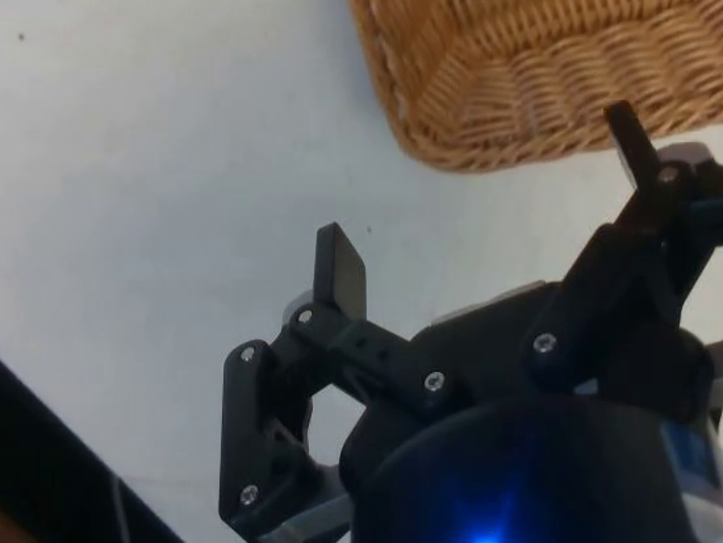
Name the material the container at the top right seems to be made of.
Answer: Woven wicker
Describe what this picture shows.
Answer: A black robot gripper with open fingers and a blue light is held over a white surface, with part of a brown wicker basket at the top right.
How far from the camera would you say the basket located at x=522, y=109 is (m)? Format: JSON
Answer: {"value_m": 0.36}
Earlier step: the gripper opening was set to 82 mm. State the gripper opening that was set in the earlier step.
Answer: 82 mm
